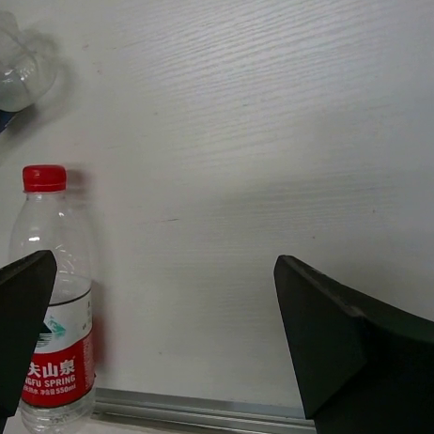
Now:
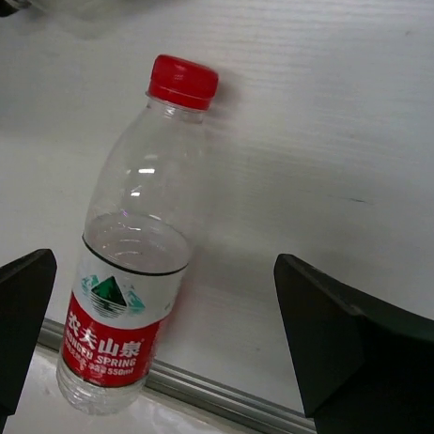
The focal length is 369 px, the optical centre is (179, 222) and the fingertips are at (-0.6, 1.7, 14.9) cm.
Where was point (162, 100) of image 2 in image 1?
[33, 192]
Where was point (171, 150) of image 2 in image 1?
[47, 221]
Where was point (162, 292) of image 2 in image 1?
[76, 315]
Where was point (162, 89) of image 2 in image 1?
[30, 186]
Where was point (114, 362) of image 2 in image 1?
[58, 381]
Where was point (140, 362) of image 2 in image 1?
[79, 376]
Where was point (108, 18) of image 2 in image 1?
[3, 152]
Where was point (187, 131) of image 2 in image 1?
[54, 206]
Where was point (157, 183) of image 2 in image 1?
[44, 245]
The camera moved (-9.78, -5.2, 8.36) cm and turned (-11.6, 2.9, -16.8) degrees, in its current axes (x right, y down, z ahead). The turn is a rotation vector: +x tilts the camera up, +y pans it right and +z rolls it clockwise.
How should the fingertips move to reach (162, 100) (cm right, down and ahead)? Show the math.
In image 1: (33, 192)
Lens distortion: small
With the camera's turn undone = (33, 192) rotated by (11.6, -2.9, 16.8) degrees = (31, 66)
Disparity in x = 31 - 162 = -131 px
Pixels from centre = 31 - 179 = -148 px
Depth = (focal length * move right - pixels from centre * move ahead) / disparity = (369 * (-9.78) - (-148) * 8.36) / (-131) = (-3608.82 - (-1237.28)) / (-131) = -2371.54 / (-131) = 18.1 cm
Right of the camera = (x - centre x) * depth / focal length = (162 - 179) * 18.1 / 369 = -0.8 cm
Down from the camera = (y - centre y) * depth / focal length = (100 - 222) * 18.1 / 369 = -6.0 cm
Offset = (right, down, depth) - fingertips = (-0.8, -6.0, 18.1) - (-0.6, 1.7, 14.9) = (-0.2, -7.7, 3.2) cm
Would closing now pinch that exact spot? no
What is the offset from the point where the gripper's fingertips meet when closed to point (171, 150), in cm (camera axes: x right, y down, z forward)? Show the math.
In image 1: (47, 221)
Lens distortion: small
With the camera's turn undone = (47, 221) rotated by (11.6, -2.9, 16.8) degrees = (39, 102)
Disparity in x = 39 - 171 = -132 px
Pixels from centre = 39 - 179 = -140 px
Depth = (focal length * move right - pixels from centre * move ahead) / disparity = (369 * (-9.78) - (-140) * 8.36) / (-132) = (-3608.82 - (-1170.4)) / (-132) = -2438.42 / (-132) = 18.5 cm
Right of the camera = (x - centre x) * depth / focal length = (171 - 179) * 18.5 / 369 = -0.4 cm
Down from the camera = (y - centre y) * depth / focal length = (150 - 222) * 18.5 / 369 = -3.6 cm
Offset = (right, down, depth) - fingertips = (-0.4, -3.6, 18.5) - (-0.6, 1.7, 14.9) = (0.2, -5.3, 3.6) cm
Would closing now pinch that exact spot? no
